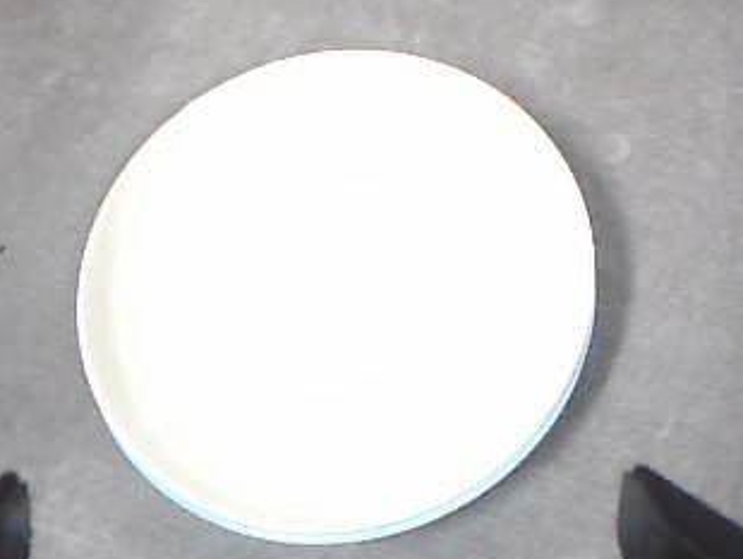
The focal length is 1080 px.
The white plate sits 445 mm from the camera.
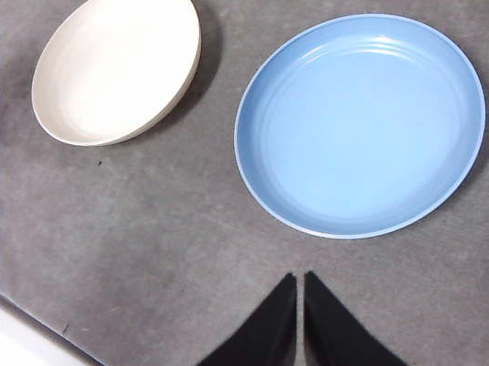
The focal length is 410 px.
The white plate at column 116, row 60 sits 454 mm from the camera.
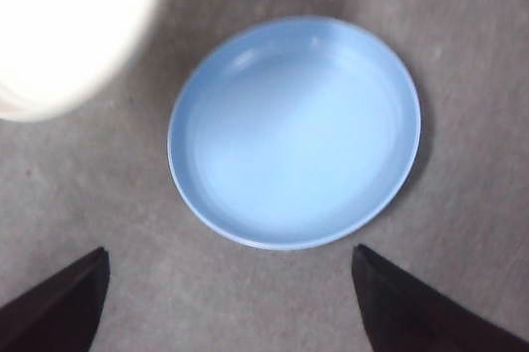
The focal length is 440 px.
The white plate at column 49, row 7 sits 295 mm from the camera.
